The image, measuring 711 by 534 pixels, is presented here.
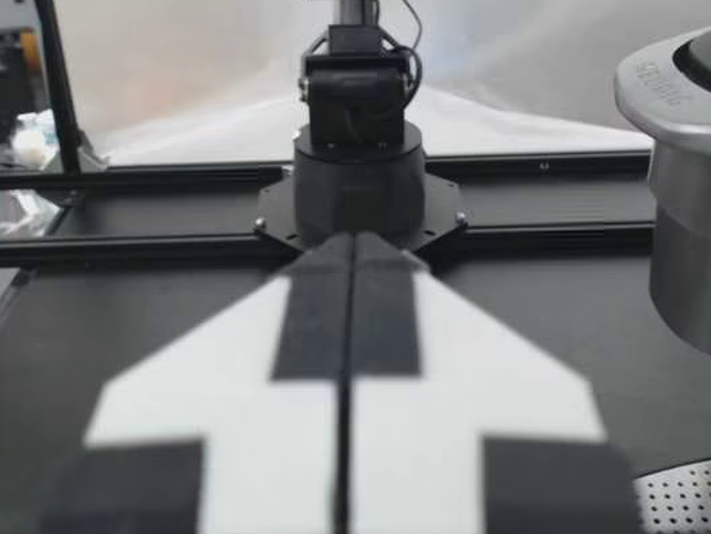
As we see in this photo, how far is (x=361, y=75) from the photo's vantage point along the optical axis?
0.711 metres

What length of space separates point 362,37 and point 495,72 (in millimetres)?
388

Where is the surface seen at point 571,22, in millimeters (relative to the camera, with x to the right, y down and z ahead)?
(244, -278, 980)

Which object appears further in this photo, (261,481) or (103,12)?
(103,12)

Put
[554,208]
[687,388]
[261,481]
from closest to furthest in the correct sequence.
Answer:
[261,481] → [687,388] → [554,208]

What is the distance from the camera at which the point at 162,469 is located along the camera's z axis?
2.57 inches

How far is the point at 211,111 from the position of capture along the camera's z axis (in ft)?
3.341

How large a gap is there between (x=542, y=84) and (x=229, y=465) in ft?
3.339

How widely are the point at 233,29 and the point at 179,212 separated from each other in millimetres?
231

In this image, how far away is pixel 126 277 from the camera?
2.570 ft

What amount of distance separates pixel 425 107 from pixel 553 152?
0.629 ft

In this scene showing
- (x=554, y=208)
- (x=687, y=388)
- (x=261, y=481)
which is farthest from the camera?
(x=554, y=208)

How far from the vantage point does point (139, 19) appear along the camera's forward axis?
94.6cm

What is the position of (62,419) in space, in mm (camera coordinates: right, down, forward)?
(-206, 108, 602)

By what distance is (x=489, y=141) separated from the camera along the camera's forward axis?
101.1 cm

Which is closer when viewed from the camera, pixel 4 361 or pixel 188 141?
pixel 4 361

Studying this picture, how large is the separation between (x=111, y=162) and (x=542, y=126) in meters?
0.514

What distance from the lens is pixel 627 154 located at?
3.179ft

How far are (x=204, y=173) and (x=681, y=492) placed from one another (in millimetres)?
637

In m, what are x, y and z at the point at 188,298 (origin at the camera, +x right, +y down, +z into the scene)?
(-0.145, 0.027, 0.749)

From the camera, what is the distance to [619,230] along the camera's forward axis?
0.822 m

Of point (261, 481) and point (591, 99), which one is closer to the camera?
point (261, 481)

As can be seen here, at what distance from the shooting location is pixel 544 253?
811 millimetres
